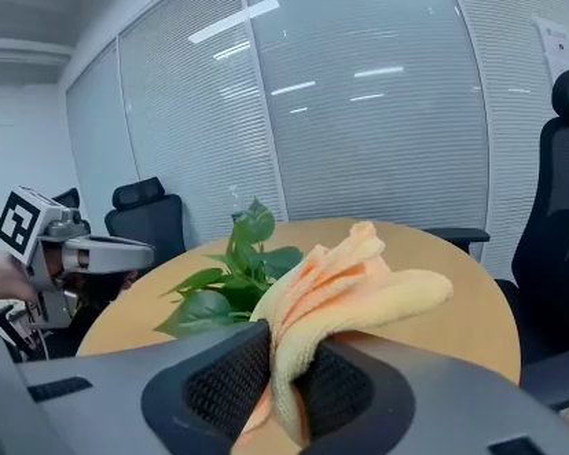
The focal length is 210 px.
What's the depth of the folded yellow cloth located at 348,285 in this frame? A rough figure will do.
~0.09 metres

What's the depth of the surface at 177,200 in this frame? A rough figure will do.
~1.28 metres

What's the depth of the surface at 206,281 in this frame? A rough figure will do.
~0.23 metres

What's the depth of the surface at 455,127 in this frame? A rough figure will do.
~0.78 metres

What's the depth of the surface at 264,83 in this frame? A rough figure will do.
~0.94 metres

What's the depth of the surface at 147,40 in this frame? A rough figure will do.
~0.98 metres

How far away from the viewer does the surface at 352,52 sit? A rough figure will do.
~0.79 metres

